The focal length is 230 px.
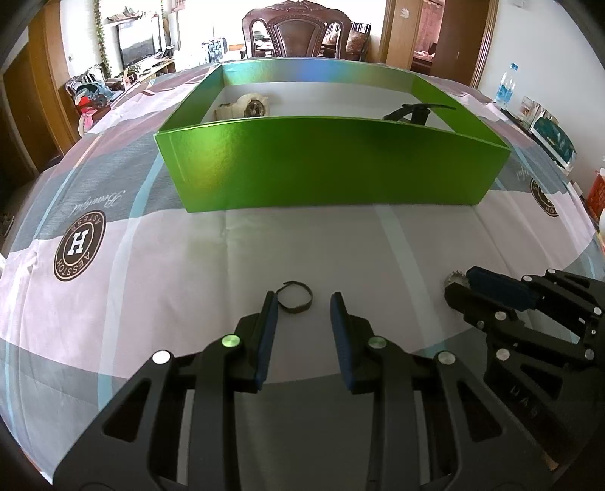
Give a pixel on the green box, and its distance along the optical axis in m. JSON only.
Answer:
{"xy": [325, 166], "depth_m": 0.144}

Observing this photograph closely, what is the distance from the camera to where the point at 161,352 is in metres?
0.066

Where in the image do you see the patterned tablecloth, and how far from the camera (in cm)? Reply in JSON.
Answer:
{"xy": [159, 294], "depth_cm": 12.7}

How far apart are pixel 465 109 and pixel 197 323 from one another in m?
0.306

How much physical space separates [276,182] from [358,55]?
2664mm

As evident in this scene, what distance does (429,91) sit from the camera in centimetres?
22.6

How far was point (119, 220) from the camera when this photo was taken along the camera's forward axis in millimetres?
161

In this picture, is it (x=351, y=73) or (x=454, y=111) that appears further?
(x=351, y=73)

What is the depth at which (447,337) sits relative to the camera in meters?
0.118

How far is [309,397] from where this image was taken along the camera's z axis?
10.0 cm

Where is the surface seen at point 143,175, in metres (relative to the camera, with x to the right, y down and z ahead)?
(-0.168, -0.068, 0.197)

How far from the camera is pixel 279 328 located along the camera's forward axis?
0.400ft

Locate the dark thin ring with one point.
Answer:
(296, 298)

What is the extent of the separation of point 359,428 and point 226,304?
0.103 metres

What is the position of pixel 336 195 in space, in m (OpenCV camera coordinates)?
(0.024, -0.032, 0.167)

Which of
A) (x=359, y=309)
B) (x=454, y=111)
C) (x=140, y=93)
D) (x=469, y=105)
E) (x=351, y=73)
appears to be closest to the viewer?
(x=359, y=309)

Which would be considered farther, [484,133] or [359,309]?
[484,133]

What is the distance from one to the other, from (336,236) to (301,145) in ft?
0.216

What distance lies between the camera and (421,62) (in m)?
2.976

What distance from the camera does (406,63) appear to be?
1.561m
